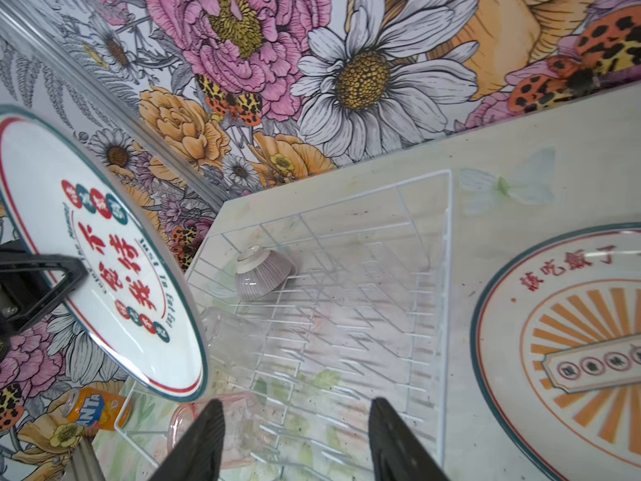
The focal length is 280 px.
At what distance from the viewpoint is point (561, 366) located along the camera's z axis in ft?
0.743

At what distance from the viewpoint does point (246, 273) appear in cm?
46.6

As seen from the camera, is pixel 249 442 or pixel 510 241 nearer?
pixel 510 241

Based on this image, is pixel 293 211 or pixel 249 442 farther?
pixel 293 211

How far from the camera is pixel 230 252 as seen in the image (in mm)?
698

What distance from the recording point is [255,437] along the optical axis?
1.205ft

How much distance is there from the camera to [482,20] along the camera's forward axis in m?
0.372

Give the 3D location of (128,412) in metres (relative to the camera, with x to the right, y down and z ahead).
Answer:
(-0.425, 0.356, 0.559)

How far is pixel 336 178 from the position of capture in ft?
1.968

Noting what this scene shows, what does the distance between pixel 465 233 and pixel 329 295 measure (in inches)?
7.91

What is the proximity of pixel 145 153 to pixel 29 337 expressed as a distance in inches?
20.62

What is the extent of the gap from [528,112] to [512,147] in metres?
0.086

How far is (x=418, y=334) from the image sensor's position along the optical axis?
1.051 ft

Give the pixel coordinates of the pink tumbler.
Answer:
(182, 421)

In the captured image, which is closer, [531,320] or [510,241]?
[531,320]

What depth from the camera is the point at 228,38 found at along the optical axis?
49.1cm

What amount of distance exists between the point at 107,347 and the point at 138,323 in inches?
2.54

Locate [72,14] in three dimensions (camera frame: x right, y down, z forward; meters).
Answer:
(-0.515, -0.438, 0.553)
